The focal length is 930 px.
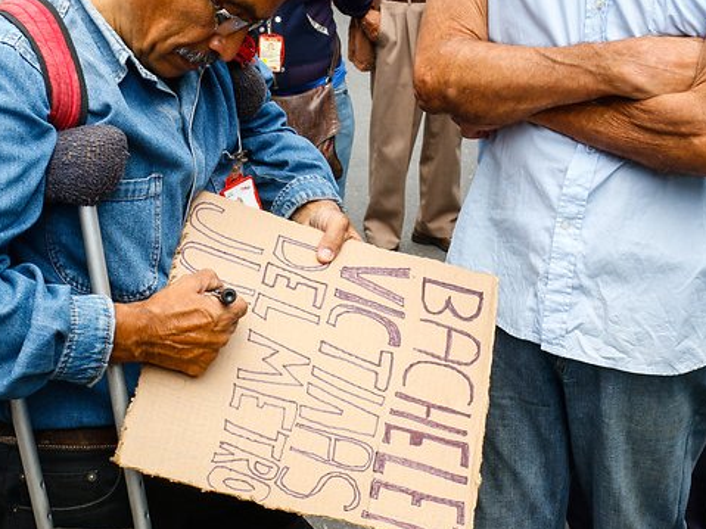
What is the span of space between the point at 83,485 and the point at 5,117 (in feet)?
2.08

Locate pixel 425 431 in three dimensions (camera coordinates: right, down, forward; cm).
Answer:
(12, 28, 157)

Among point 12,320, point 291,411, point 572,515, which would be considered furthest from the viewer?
point 572,515

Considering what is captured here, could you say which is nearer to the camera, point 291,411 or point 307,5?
point 291,411

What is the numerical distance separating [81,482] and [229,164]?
66 cm

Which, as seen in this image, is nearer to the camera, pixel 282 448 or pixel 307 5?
pixel 282 448

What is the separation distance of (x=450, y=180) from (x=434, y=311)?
136 inches

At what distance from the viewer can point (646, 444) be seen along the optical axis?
1.74 m

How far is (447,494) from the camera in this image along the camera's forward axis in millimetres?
1513

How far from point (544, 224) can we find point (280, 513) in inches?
29.2

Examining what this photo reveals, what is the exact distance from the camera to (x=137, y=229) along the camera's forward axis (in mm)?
1480

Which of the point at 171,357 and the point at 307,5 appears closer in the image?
the point at 171,357

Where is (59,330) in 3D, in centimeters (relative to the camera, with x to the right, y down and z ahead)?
(-42, 10, 130)

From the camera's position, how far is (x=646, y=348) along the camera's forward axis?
5.46ft

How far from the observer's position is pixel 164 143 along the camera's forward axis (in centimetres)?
148

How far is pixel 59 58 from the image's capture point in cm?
135

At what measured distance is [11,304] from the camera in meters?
1.26

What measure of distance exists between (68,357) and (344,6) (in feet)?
10.9

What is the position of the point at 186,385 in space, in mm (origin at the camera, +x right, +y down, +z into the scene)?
(-263, 191, 1454)

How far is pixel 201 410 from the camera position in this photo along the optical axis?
1449 mm

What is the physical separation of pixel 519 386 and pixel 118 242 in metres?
0.84

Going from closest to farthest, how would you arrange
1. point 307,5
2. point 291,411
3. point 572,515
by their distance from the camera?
point 291,411 → point 572,515 → point 307,5

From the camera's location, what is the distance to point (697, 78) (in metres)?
1.54
